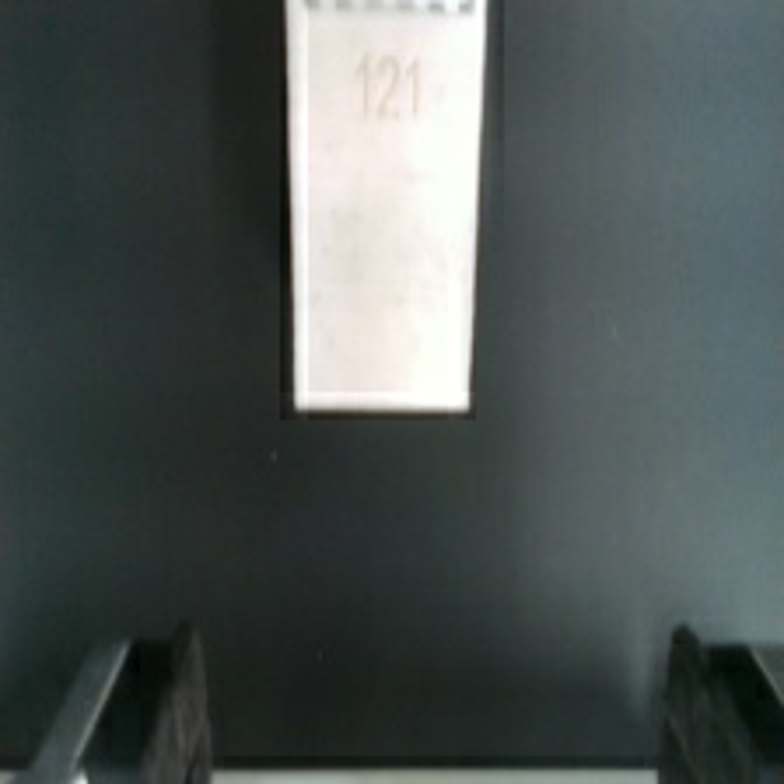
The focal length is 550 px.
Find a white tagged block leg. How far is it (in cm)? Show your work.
Location: (386, 96)
Endpoints: (295, 206), (477, 206)
Span in pixels = 477 - 295 = 182 px
Physical span ~ 2.9 cm
Depth = focal length * physical span / span in pixels = 550 * 2.9 / 182 = 8.8 cm
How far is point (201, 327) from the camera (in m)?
0.123
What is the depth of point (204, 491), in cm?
13.0
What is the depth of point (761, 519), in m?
0.142
